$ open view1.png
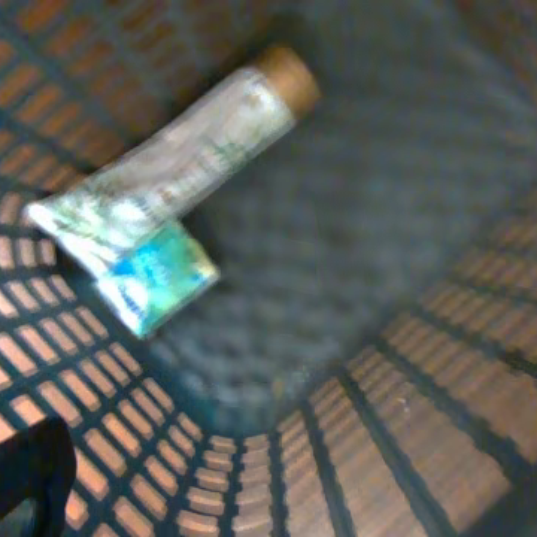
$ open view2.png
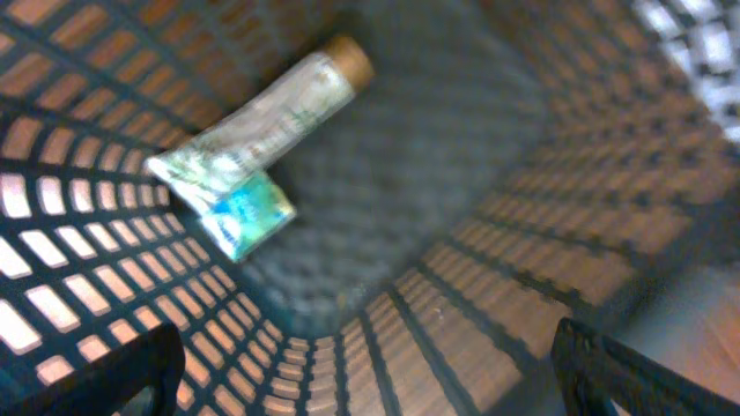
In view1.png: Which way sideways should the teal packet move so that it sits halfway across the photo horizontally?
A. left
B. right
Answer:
B. right
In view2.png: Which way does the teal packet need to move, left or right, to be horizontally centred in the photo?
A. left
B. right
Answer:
B. right
